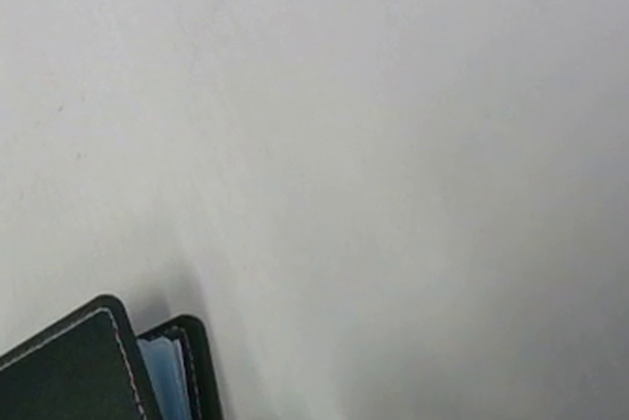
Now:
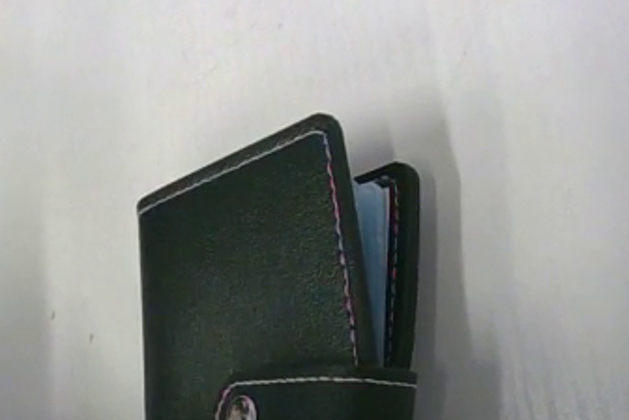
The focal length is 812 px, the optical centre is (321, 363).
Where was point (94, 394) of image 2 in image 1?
out of view
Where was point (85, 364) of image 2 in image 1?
out of view
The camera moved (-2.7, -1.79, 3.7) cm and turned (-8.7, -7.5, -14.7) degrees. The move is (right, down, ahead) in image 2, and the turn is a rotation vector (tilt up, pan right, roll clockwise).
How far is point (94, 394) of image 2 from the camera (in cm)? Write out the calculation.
In image 1: out of view, so can't triangulate
Estimated depth ~ 23.0 cm
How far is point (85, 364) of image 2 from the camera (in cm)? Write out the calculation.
In image 1: out of view, so can't triangulate
Estimated depth ~ 23.3 cm
